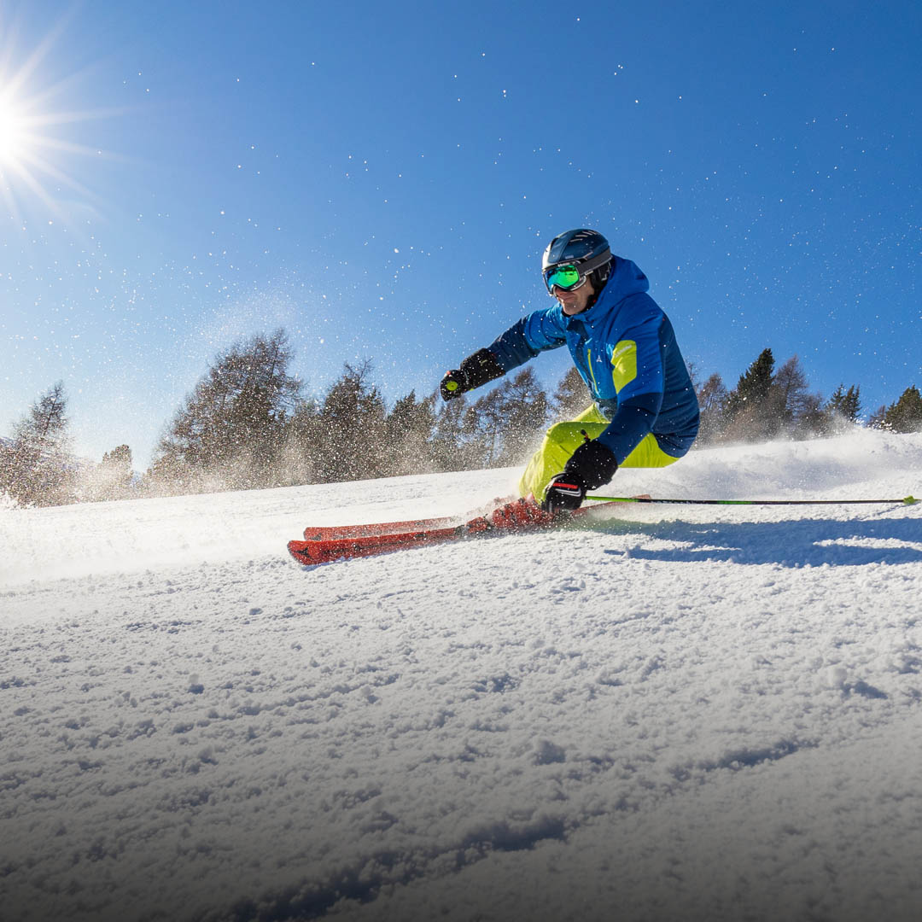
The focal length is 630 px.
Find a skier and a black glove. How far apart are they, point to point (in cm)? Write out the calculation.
Skier: at (608, 369), depth ≈ 253.0 cm
Black glove: at (580, 476), depth ≈ 201.1 cm
Gap across the image ≈ 47.2 cm
Depth gap = 253.0 - 201.1 = 51.9 cm
Straight-line distance = √(gap across the image² + depth gap²) = √(47.2² + 51.9²) = 70.2 cm
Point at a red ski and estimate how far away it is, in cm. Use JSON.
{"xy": [421, 533], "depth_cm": 236.6}
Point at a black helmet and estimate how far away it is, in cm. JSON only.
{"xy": [578, 257], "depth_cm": 239.4}
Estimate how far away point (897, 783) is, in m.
0.909
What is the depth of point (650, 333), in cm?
229.4
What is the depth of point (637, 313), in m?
2.338
